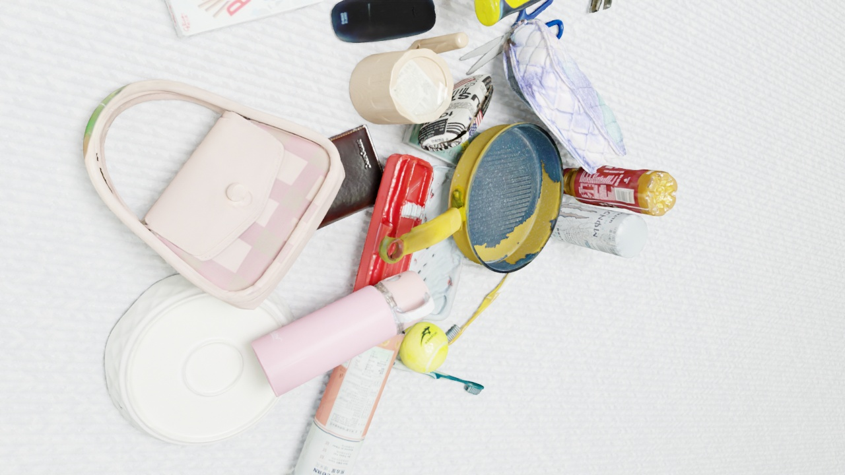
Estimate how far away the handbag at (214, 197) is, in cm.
60.4
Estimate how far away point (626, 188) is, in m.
0.791
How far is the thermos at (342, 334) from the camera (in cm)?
66.1
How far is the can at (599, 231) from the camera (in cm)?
83.7
